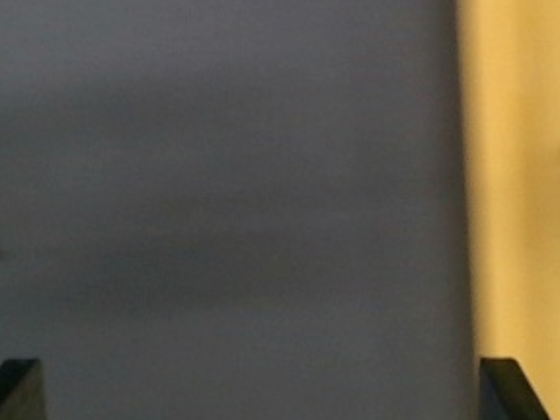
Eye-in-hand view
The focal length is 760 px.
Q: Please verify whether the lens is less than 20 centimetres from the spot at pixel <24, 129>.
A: No
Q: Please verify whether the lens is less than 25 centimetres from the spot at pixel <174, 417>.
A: No
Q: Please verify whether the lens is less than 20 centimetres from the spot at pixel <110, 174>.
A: No
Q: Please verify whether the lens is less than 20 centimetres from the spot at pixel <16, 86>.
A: No
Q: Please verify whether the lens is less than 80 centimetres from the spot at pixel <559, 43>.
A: Yes
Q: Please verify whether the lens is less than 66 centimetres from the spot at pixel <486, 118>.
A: Yes
